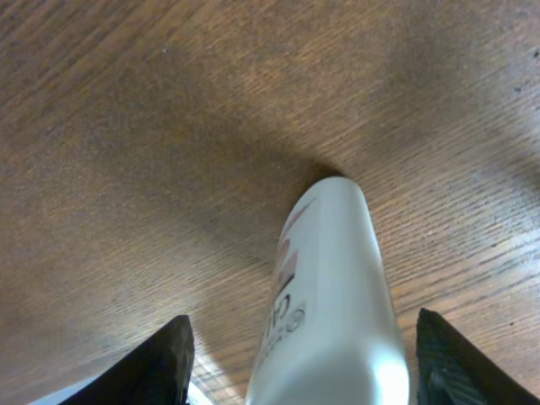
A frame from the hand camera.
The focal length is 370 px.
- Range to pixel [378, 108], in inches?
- 5.4 inches
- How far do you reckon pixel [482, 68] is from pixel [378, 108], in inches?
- 1.5 inches
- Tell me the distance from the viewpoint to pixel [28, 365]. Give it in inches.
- 8.9 inches
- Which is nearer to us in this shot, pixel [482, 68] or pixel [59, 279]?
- pixel [482, 68]
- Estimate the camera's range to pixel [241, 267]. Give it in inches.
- 6.9 inches
